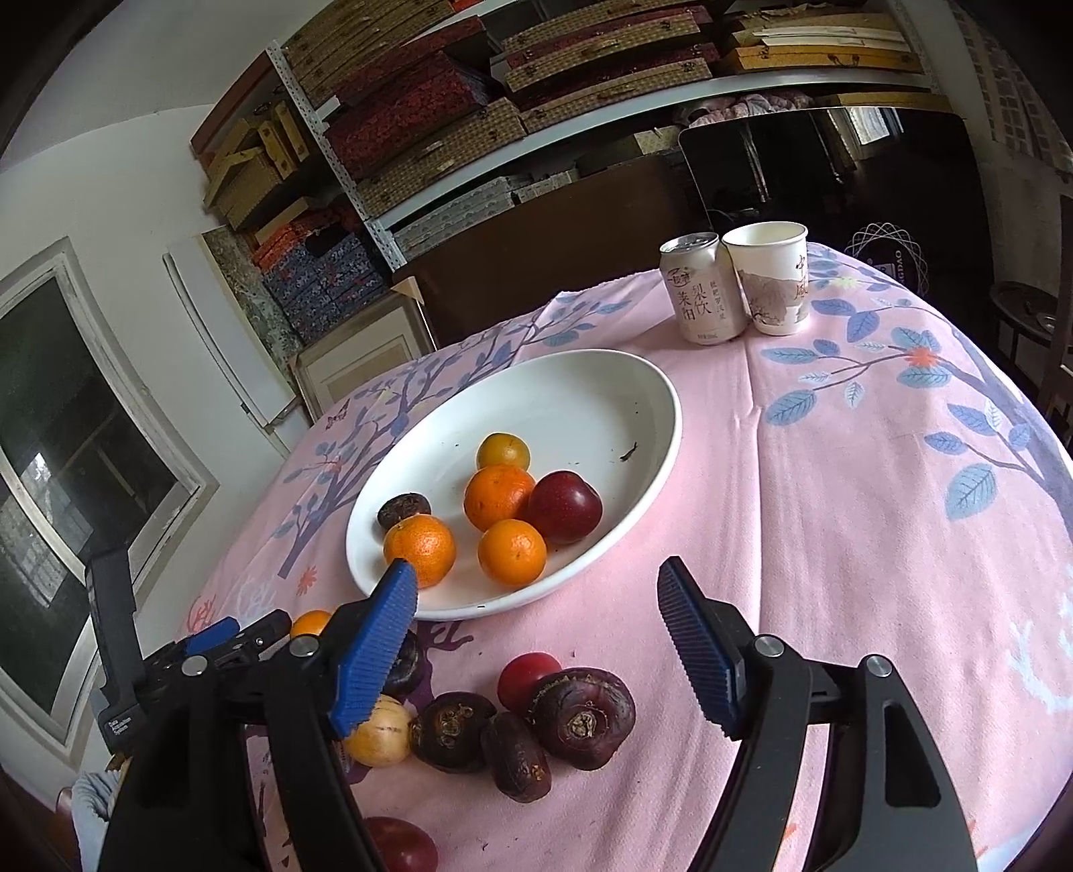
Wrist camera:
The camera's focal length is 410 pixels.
[INFO] the small red fruit @ [520, 676] or the white bowl @ [583, 407] in front: the small red fruit
[INFO] the orange @ [512, 552] breadth: 0.035 m
